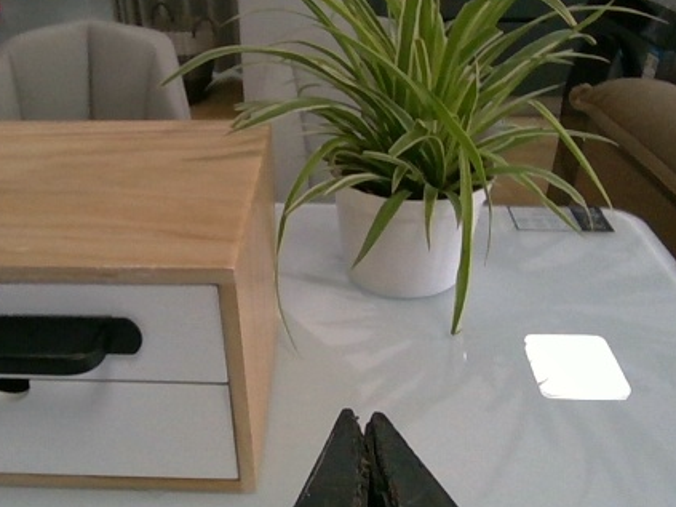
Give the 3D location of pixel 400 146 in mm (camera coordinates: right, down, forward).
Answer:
(54, -93, 569)

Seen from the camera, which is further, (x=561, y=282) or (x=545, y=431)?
(x=561, y=282)

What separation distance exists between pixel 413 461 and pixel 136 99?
1236 millimetres

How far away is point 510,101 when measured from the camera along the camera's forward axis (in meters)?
0.66

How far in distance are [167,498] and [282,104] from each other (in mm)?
350

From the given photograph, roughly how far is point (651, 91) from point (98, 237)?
1.44 m

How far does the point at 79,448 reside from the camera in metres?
0.45

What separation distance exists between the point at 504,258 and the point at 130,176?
0.49m

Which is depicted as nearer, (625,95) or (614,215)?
(614,215)

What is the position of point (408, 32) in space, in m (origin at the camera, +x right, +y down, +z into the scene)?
(0.063, -0.198, 0.587)

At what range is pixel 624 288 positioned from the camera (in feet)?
2.50

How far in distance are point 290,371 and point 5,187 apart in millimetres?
300

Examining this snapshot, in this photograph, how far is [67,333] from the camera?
388mm

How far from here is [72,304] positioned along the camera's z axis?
0.39 metres

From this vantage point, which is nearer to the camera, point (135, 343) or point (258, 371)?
point (135, 343)

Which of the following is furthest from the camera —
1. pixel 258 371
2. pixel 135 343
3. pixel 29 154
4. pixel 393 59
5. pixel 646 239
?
pixel 646 239

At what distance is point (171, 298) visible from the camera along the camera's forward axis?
1.277ft

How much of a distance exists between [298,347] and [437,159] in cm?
24.1

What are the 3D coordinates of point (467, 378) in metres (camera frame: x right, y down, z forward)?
(0.125, 0.121, 0.616)

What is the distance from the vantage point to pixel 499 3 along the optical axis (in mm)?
569

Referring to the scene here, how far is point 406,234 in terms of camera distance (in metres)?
0.66

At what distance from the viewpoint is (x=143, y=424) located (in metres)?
0.44

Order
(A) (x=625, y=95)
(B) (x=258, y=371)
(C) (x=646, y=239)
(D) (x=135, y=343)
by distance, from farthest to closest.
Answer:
(A) (x=625, y=95), (C) (x=646, y=239), (B) (x=258, y=371), (D) (x=135, y=343)
